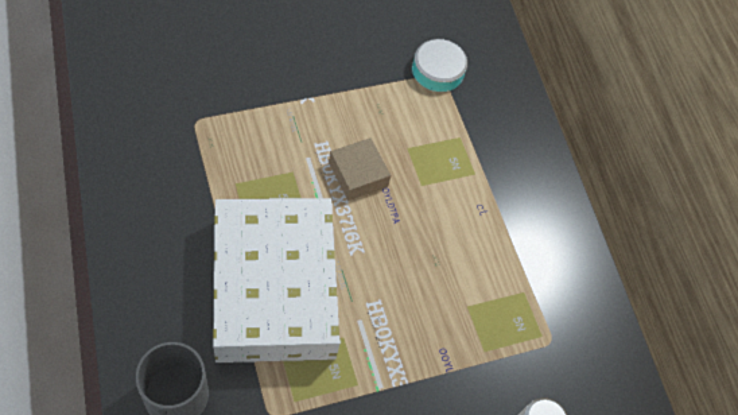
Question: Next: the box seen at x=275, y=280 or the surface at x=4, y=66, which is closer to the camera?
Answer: the box seen at x=275, y=280

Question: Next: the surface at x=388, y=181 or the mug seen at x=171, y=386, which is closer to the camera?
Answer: the mug seen at x=171, y=386

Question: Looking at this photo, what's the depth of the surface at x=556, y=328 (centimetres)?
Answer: 121cm

